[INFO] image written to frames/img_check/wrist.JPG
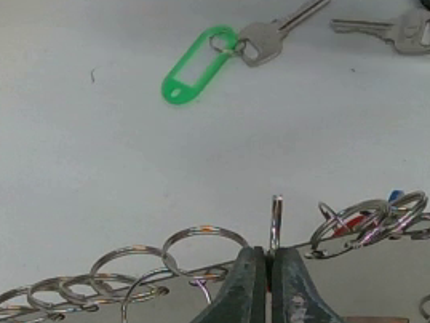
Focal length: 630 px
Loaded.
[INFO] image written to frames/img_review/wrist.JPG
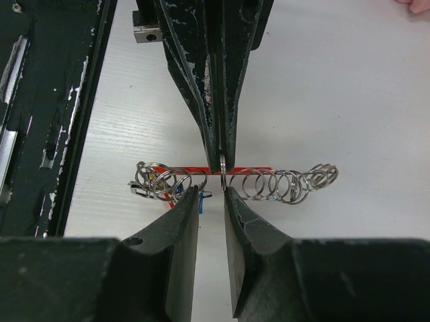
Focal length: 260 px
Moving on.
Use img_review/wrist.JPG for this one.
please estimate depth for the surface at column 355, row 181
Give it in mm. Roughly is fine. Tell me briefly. 287 mm.
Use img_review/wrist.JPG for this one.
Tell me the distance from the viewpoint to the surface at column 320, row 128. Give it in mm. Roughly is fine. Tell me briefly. Maybe 292 mm.
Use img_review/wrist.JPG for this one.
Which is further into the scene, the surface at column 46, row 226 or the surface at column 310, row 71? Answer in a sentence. The more distant is the surface at column 310, row 71.
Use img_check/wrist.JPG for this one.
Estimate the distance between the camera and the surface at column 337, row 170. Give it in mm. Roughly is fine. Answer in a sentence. I'd say 255 mm.
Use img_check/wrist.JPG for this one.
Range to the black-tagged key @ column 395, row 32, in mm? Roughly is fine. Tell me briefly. Depth: 280 mm.
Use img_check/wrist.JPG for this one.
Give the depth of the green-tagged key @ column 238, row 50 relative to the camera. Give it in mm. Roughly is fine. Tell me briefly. Roughly 306 mm from the viewpoint.
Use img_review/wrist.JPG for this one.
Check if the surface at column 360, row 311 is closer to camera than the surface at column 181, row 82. yes
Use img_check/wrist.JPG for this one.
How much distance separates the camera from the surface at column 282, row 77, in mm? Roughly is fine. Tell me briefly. Looks like 290 mm.
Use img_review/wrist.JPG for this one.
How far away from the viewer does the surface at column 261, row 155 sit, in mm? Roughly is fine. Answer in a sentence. I'd estimate 278 mm.
